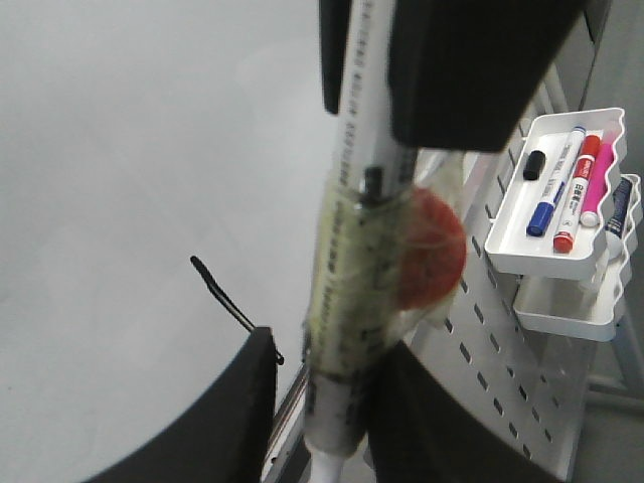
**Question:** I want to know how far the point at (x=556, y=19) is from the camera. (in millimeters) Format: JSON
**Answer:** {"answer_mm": 73}

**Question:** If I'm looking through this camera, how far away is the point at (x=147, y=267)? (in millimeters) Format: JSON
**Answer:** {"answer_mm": 201}

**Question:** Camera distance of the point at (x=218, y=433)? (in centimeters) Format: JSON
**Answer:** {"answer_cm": 7.1}

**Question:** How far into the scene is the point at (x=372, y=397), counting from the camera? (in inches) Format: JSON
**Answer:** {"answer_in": 4.1}

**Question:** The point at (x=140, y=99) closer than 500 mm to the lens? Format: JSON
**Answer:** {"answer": true}

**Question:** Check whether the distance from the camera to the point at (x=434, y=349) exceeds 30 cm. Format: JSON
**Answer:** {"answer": true}

